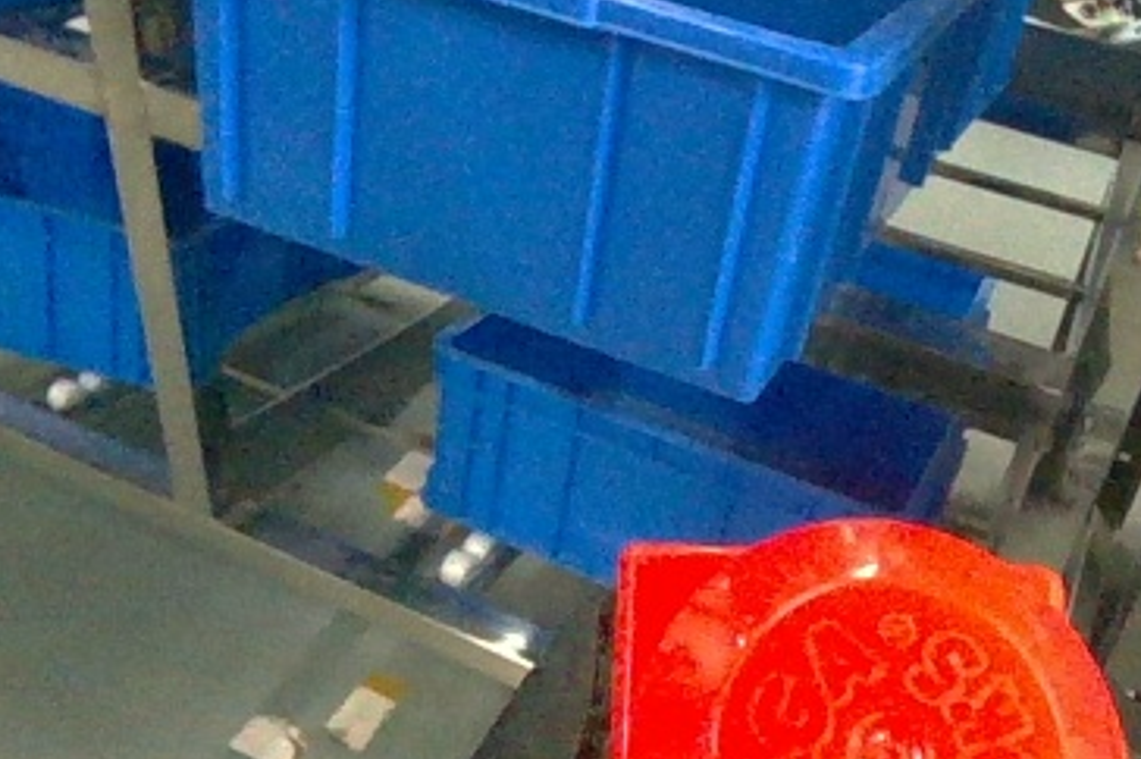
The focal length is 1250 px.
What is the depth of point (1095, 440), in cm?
72.2
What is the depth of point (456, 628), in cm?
102.6
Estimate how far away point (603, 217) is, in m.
0.573
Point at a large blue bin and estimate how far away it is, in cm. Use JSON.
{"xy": [578, 453], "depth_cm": 104.6}
